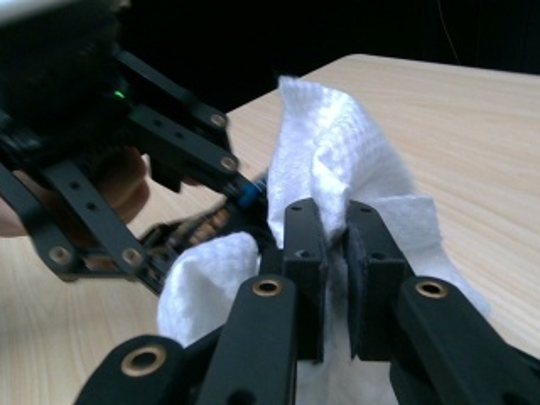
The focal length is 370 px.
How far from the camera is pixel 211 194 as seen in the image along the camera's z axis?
37.8 centimetres

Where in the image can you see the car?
(194, 226)

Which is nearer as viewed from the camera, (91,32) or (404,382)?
(404,382)

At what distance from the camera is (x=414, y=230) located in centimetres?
12.0

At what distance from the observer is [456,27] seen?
1047 millimetres

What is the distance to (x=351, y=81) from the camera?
519mm

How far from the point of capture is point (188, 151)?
0.505 feet

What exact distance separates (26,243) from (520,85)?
0.561 m

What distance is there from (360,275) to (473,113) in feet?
1.184

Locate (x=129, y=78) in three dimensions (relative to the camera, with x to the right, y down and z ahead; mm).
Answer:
(-61, -54, 162)

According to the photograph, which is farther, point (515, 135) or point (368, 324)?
point (515, 135)

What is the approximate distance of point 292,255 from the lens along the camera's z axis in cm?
7.5

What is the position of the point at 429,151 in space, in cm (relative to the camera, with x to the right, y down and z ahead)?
(14.9, -4.8, 33.3)

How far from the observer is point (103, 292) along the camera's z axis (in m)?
0.305

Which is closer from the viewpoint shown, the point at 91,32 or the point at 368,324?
the point at 368,324

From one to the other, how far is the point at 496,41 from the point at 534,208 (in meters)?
1.069

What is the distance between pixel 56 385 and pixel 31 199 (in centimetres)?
17.5

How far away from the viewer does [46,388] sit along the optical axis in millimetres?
245
